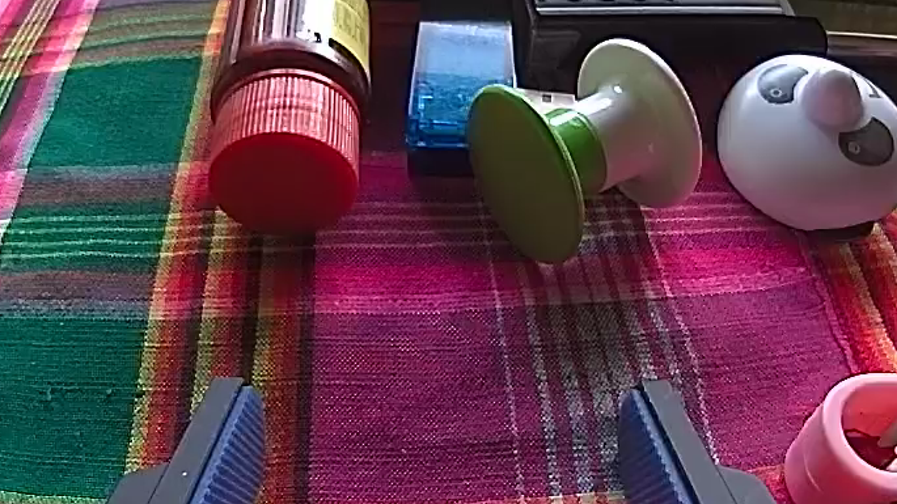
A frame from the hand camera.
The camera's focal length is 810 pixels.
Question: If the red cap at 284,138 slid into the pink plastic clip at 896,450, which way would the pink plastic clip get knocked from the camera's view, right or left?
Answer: right

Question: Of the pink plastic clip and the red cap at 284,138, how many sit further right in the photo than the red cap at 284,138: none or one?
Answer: one

